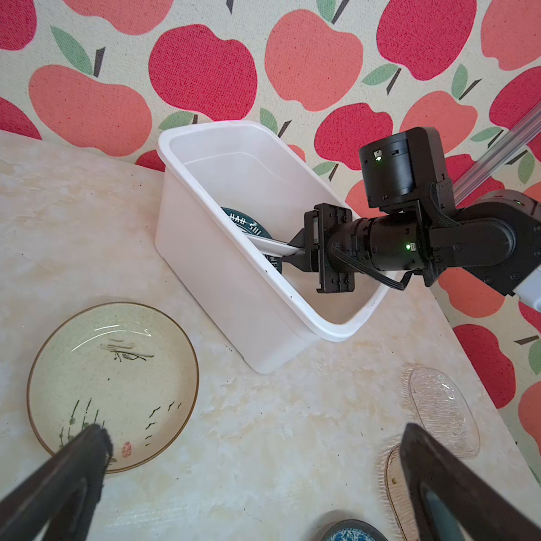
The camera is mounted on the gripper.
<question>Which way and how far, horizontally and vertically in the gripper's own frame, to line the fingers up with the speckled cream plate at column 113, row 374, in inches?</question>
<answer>left by 6.4 in, down by 7.3 in</answer>
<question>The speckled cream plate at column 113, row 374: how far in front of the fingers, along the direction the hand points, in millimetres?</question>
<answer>210 mm</answer>
